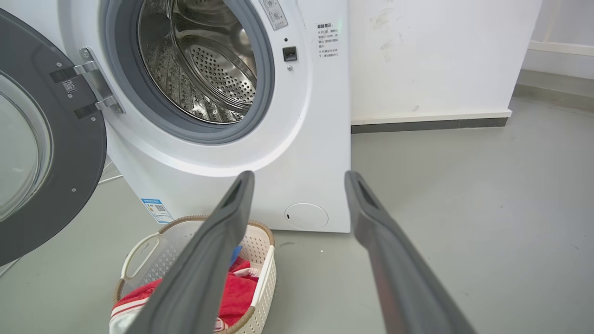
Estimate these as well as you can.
> Could you estimate how far the surface at [503, 147] is from the camera (centimeters)? Reply in plain English.
The camera is 83.9 cm from the surface at [503, 147].
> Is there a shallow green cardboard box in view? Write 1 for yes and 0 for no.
0
> Distance from the surface at [69, 99] to the surface at [520, 56] (centimeters)? Reply in plain English.
Just about 132.7 cm.
> Could you estimate how far the hinge is from the camera (centimeters)? Reply in plain English.
That's 46.9 cm.
